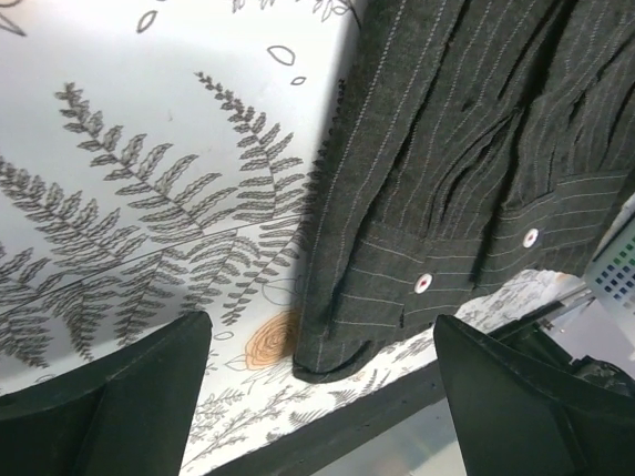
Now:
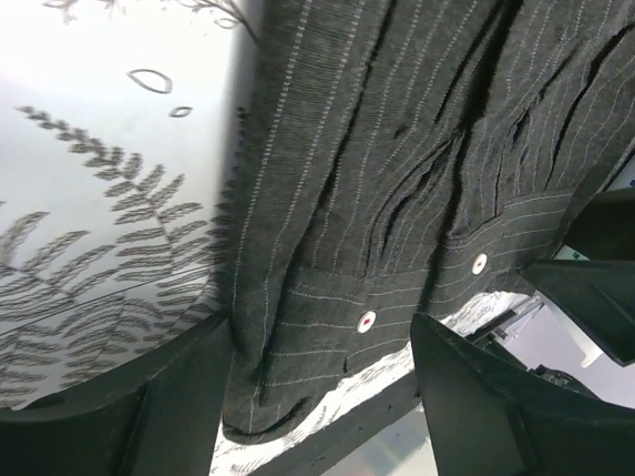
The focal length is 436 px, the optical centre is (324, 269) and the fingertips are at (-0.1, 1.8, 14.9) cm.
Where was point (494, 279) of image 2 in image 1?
[544, 256]
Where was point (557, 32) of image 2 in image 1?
[616, 17]
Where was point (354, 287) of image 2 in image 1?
[415, 246]
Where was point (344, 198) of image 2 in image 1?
[415, 160]
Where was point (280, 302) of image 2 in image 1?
[352, 250]
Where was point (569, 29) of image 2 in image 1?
[628, 14]
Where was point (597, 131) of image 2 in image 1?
out of view
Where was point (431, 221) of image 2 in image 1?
[488, 192]
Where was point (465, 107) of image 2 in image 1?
[526, 85]
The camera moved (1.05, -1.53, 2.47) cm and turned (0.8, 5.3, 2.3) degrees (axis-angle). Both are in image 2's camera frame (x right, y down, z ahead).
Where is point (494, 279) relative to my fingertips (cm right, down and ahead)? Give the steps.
In image 1: (544, 256)
Lens distortion: small
Without the rotation = (544, 256) rotated by (-0.8, -5.3, -2.3) degrees = (495, 255)
Parallax in y = 255 - 279 = -24 px
Pixels from centre = 255 - 269 = -14 px
Depth = (focal length × move down - pixels from centre × move ahead) / parallax = (436 × (-1.53) - (-14) × 2.47) / (-24) = (-667.08 - (-34.58)) / (-24) = -632.5 / (-24) = 26.4 cm
Right of the camera = (x - centre x) × depth / focal length = (494 - 324) × 26.4 / 436 = 10.3 cm
Down from the camera = (y - centre y) × depth / focal length = (279 - 269) × 26.4 / 436 = 0.6 cm
From the fingertips = (right, down, depth) - fingertips = (10.3, 0.6, 26.4) - (-0.1, 1.8, 14.9) = (10.4, -1.2, 11.5) cm
Is that point where the fingertips would close? no
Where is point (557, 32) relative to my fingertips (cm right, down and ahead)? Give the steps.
In image 1: (616, 17)
Lens distortion: small
Without the rotation = (616, 17) rotated by (-0.8, -5.3, -2.3) degrees = (550, 28)
Parallax in x = 550 - 557 = -7 px, too small to triangulate
Depth by eye ≈ 14.4 cm
Right of the camera = (x - centre x) × depth / focal length = (557 - 324) × 14.4 / 436 = 7.7 cm
Down from the camera = (y - centre y) × depth / focal length = (32 - 269) × 14.4 / 436 = -7.8 cm
From the fingertips = (right, down, depth) - fingertips = (7.7, -7.8, 14.4) - (-0.1, 1.8, 14.9) = (7.8, -9.6, -0.5) cm
Is that point where the fingertips would close? no
